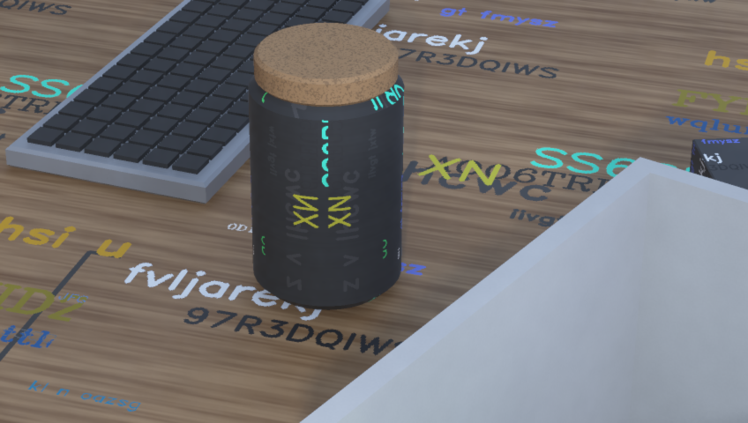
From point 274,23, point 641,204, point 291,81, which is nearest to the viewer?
point 641,204

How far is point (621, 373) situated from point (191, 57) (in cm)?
50.8

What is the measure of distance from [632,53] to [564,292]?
1.887ft

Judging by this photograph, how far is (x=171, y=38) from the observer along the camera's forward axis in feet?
4.18

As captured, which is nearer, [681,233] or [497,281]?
[497,281]

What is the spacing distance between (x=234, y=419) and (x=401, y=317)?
0.12 metres

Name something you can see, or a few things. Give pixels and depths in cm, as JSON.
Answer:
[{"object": "keyboard", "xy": [174, 100], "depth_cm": 119.1}]

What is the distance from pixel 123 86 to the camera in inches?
47.54

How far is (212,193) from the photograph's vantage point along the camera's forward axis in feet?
3.65

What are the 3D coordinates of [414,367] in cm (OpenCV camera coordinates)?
(1.4, 5.4, 66.4)

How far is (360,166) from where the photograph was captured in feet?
3.18

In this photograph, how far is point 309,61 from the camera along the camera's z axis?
964 millimetres

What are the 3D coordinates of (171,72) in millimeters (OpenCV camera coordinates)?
(-128, -88, 1227)

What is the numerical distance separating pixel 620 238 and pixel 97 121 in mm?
473

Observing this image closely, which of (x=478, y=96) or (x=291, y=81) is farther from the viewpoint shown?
(x=478, y=96)

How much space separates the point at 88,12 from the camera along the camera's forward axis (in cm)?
135.2

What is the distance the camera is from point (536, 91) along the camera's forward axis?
4.086 feet

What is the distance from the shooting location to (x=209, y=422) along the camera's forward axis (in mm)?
922
